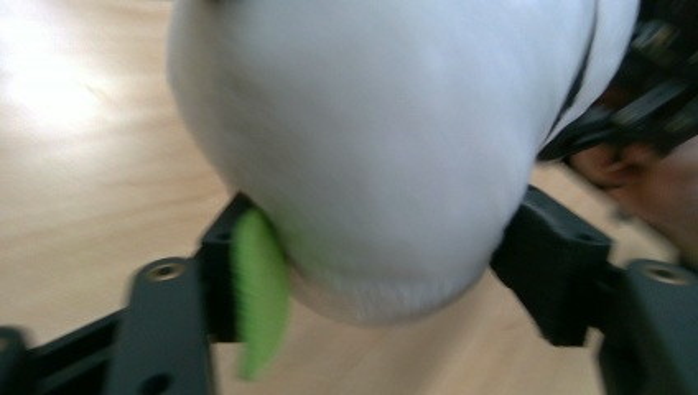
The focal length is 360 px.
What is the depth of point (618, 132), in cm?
20.1
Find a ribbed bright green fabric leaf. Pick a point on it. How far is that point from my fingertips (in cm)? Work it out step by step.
Where the fingertips would meet: pixel (379, 221), depth ~ 11.4 cm
Ribbed bright green fabric leaf: pixel (257, 288), depth ~ 7.4 cm
Ahead = object depth - fingertip depth = 7.4 - 11.4 = -4.0 cm
Right of the fingertips ~ -2.9 cm
Down from the fingertips ~ 1.2 cm
Total distance = sqrt(ahead**2 + right**2 + down**2) = sqrt((-4.0)**2 + (-2.9)**2 + 1.2**2) = 5.1 cm
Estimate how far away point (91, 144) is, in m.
0.224
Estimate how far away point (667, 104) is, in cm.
18.9
